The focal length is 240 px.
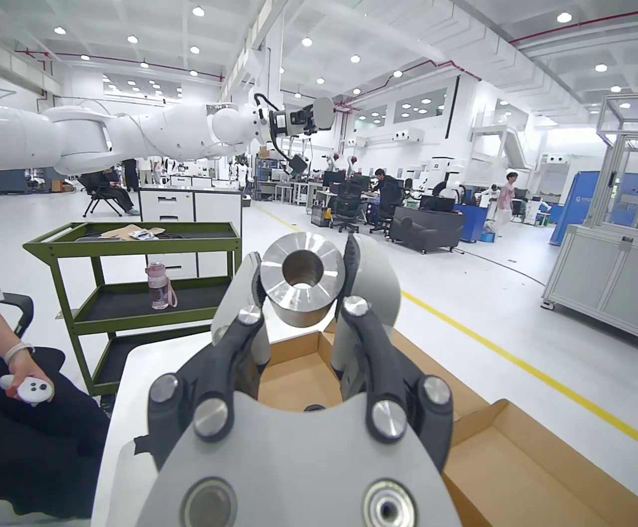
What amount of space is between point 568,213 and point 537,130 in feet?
11.593

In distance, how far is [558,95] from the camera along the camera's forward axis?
4642 mm

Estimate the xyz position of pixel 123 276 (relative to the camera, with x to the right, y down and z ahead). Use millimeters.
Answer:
(-1742, 217, 2104)

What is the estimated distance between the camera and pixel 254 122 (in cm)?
52.8

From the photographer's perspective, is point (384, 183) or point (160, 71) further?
point (160, 71)

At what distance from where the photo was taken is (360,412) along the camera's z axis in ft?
0.196

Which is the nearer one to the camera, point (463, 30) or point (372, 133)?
point (463, 30)

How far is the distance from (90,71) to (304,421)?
956.6 centimetres

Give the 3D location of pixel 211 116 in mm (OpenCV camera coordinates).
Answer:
(-228, -301, 516)

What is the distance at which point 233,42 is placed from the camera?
17.250 ft

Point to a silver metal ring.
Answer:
(303, 280)

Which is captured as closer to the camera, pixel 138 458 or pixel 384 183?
pixel 138 458

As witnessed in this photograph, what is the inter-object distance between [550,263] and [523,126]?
4.674m

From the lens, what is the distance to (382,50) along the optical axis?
16.207ft

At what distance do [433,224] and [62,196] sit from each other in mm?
7035

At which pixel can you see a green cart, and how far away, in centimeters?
(124, 240), 83.6 centimeters

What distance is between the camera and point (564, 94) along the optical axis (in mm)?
4678

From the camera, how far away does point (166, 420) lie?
2.38 inches

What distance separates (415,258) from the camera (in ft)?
10.709
